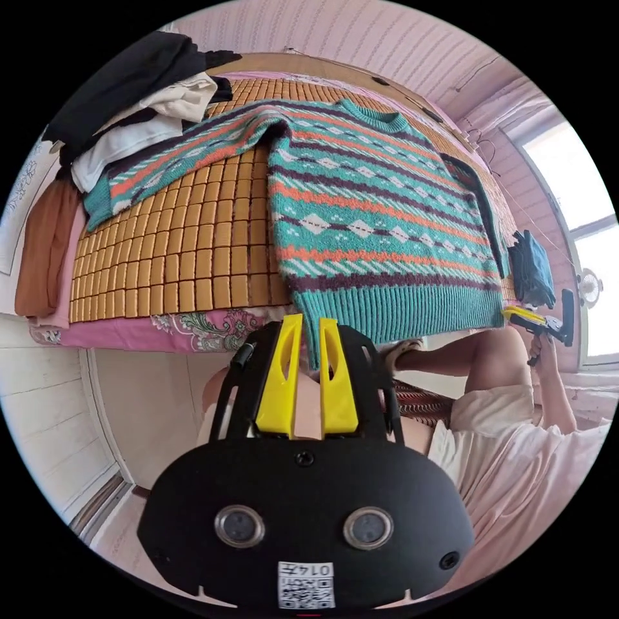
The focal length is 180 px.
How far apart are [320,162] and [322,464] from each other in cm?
37.7

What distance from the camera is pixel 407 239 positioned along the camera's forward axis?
282mm

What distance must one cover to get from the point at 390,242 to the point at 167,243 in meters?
0.34

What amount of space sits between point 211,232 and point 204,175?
127 millimetres

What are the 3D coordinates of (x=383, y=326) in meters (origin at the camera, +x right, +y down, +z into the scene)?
(0.105, 0.016, 0.251)

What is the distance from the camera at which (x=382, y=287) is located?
0.829 ft

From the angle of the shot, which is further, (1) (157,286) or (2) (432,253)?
(2) (432,253)

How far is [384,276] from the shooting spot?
25.6 cm

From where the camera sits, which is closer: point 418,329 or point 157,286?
point 157,286

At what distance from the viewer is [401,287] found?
0.859ft

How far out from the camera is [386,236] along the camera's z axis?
267 millimetres

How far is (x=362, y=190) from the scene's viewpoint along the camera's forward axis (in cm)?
26.6

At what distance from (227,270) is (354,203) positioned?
224mm

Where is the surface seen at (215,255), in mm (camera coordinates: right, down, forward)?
(-130, -82, 215)

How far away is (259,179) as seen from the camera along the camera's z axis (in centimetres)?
23.9

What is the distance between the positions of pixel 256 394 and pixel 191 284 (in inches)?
8.04

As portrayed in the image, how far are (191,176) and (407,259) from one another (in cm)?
39.8

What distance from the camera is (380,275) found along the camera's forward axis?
0.25 metres

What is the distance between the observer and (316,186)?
0.24 metres

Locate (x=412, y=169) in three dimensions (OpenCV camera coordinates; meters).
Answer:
(0.255, -0.368, 0.324)
